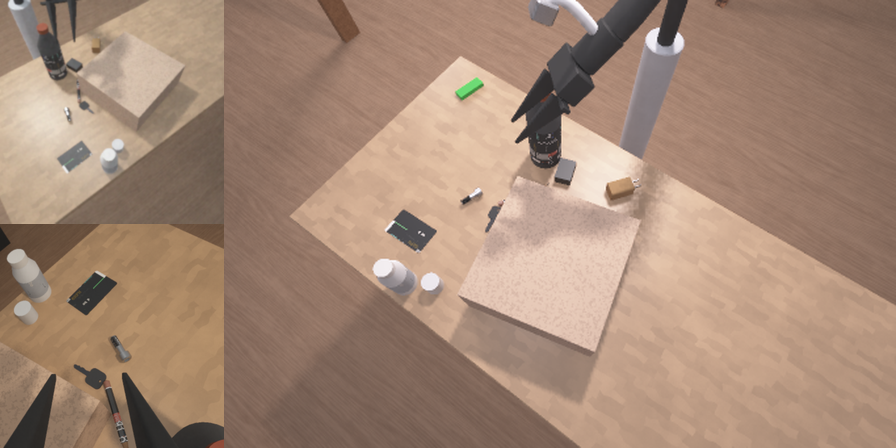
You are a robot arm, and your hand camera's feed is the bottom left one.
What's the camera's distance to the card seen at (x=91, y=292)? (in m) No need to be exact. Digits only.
0.45
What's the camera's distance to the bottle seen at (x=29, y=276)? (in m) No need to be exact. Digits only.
0.40
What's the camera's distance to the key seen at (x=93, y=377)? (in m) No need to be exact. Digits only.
0.37
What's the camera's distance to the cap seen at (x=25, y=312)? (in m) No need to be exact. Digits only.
0.41
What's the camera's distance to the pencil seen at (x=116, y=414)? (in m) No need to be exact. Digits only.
0.34
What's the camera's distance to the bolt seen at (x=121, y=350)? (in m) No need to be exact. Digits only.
0.37
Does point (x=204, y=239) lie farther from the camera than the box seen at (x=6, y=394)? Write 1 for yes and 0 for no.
1
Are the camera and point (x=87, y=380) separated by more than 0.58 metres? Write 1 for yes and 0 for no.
0
